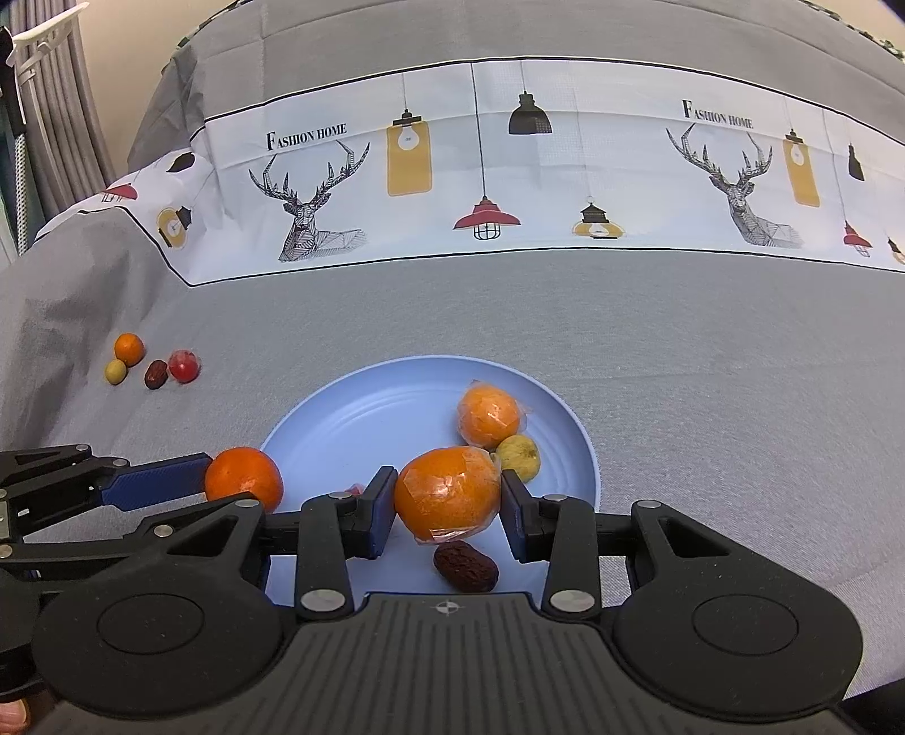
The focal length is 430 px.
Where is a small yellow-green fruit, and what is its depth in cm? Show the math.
Location: (518, 457)
Opposite edges: (500, 442), (538, 471)
Size in pixels = √((538 − 500)² + (471 − 442)²) = 48 px
True size ≈ 2.7 cm
Distance = focal length × true size ÷ size in pixels = 430 × 2.7 ÷ 48 = 24.2 cm
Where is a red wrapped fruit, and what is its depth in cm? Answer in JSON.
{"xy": [184, 366], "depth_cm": 34.4}
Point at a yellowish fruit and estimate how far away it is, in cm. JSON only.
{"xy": [115, 372], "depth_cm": 36.1}
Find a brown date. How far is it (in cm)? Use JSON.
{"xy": [465, 567], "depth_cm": 18.6}
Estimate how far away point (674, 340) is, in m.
0.321
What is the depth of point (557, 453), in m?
0.242
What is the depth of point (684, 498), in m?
0.214
